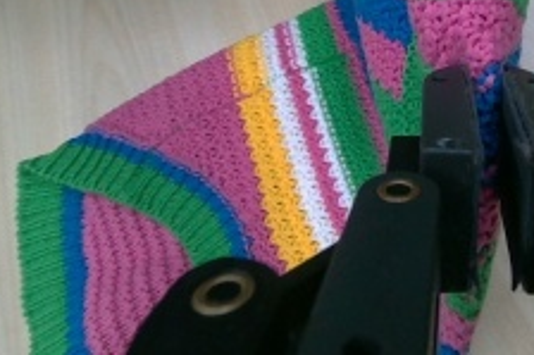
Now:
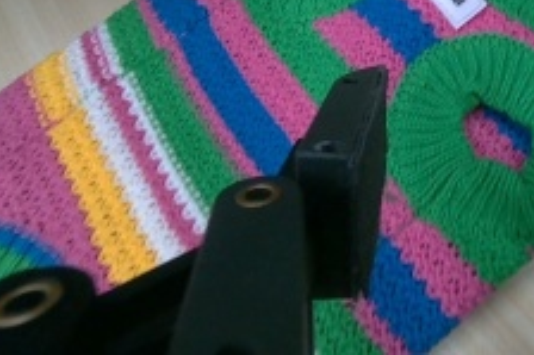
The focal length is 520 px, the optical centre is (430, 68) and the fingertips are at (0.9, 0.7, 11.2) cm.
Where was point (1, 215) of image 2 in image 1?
[192, 163]
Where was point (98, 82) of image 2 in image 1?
[286, 70]
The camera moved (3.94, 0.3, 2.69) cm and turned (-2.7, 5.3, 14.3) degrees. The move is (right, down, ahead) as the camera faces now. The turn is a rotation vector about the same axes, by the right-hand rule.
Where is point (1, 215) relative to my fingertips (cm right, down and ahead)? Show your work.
Same point in image 1: (192, 163)
Lens distortion: small
With the camera's turn undone = (192, 163) rotated by (2.7, -5.3, -14.3) degrees = (164, 206)
Parallax in x = 164 - 1 = 163 px
Pixels from centre = 164 - 430 = -266 px
Depth = (focal length * move right - pixels from centre * move ahead) / parallax = (520 * 3.94 - (-266) * 2.69) / 163 = (2048.8 - (-715.54)) / 163 = 2764.34 / 163 = 17.0 cm
Right of the camera ≈ -14.2 cm
Down from the camera ≈ 4.9 cm
From the fingertips = (right, down, depth) - fingertips = (-14.2, 4.9, 17.0) - (0.9, 0.7, 11.2) = (-15.1, 4.2, 5.8) cm
Between the fingers? no
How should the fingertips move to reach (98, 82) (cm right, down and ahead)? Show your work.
Same point in image 1: (286, 70)
Lens distortion: small
With the camera's turn undone = (286, 70) rotated by (2.7, -5.3, -14.3) degrees = (235, 88)
Parallax in x = 235 - 98 = 137 px
Pixels from centre = 235 - 430 = -195 px
Depth = (focal length * move right - pixels from centre * move ahead) / parallax = (520 * 3.94 - (-195) * 2.69) / 137 = (2048.8 - (-524.55)) / 137 = 2573.35 / 137 = 18.8 cm
Right of the camera = (x - centre x) * depth / focal length = (98 - 430) * 18.8 / 520 = -12.0 cm
Down from the camera = (y - centre y) * depth / focal length = (82 - 68) * 18.8 / 520 = 0.5 cm
From the fingertips = (right, down, depth) - fingertips = (-12.0, 0.5, 18.8) - (0.9, 0.7, 11.2) = (-12.9, -0.2, 7.6) cm
Between the fingers? no
